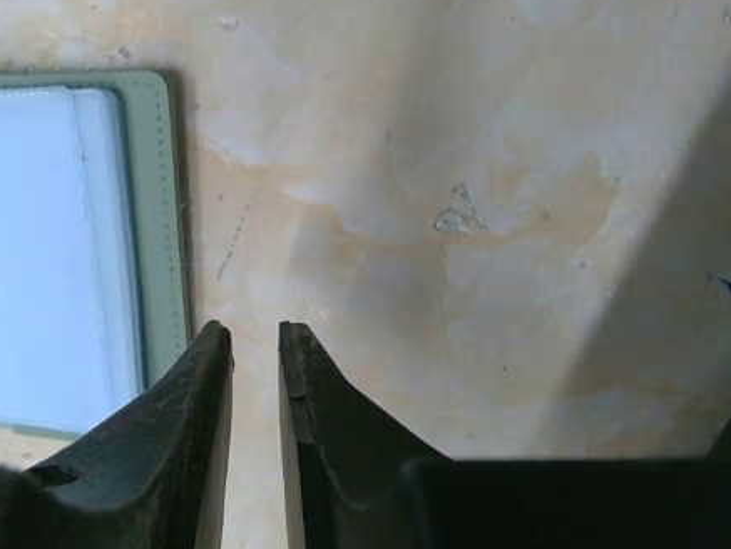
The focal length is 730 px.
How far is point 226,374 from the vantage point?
127 millimetres

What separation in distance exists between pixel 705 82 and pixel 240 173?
0.103 m

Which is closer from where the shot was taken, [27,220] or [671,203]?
[671,203]

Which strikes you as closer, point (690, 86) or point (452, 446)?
point (690, 86)

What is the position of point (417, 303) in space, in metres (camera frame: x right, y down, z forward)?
(0.012, 0.007, 0.178)

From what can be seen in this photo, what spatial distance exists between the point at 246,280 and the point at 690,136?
0.345 ft

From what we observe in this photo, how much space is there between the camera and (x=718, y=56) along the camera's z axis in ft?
0.498

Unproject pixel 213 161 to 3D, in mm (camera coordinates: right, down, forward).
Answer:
(-38, -28, 176)

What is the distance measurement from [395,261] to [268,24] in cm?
6.3

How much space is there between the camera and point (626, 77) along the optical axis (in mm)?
156

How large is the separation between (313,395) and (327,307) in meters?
0.080

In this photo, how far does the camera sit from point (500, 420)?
7.20 inches

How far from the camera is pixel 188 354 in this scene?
122 mm

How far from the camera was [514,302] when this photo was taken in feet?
0.570

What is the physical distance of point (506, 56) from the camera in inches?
6.22

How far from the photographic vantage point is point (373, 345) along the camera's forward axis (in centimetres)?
18.3

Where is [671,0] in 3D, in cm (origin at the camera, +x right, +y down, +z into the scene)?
(6.1, -5.5, 15.0)

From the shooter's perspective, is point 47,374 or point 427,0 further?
point 47,374

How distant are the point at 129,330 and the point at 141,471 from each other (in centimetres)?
12.1

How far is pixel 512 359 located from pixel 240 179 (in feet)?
0.257

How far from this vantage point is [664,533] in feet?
0.113
